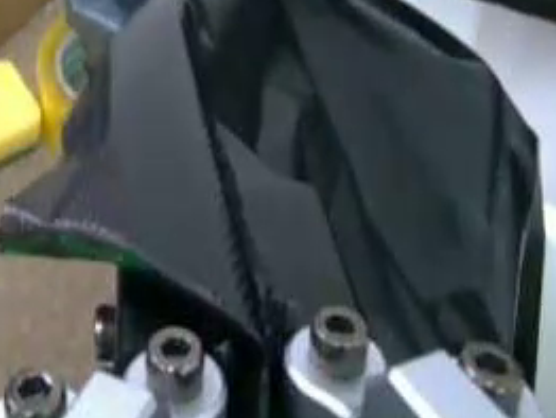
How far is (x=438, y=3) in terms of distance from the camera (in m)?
0.546

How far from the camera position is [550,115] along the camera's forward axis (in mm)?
531

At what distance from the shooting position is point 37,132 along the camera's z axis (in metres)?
0.572

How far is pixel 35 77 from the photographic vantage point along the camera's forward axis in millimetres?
625
